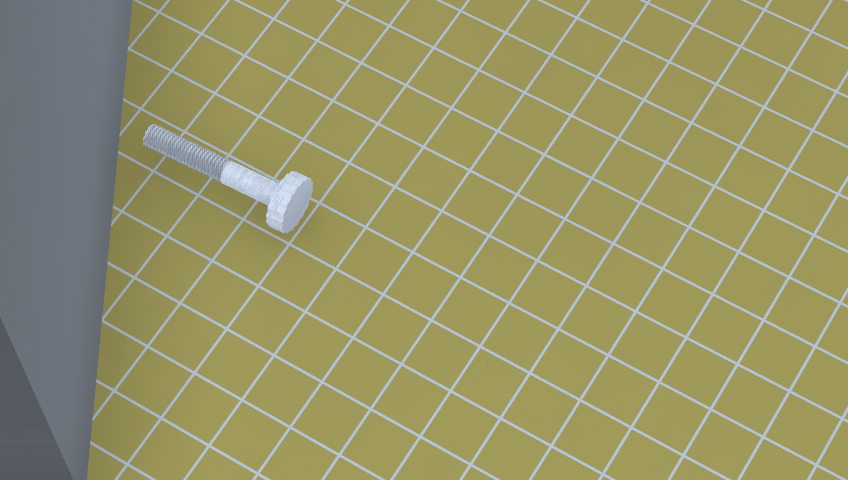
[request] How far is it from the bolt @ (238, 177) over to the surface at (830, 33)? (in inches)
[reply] Roughly 8.0 inches.
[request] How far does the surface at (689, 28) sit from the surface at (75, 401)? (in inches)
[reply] Roughly 9.5 inches.
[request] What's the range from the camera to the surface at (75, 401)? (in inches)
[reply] Roughly 22.6 inches.
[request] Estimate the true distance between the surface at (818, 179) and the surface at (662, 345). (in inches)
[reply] Roughly 3.1 inches.
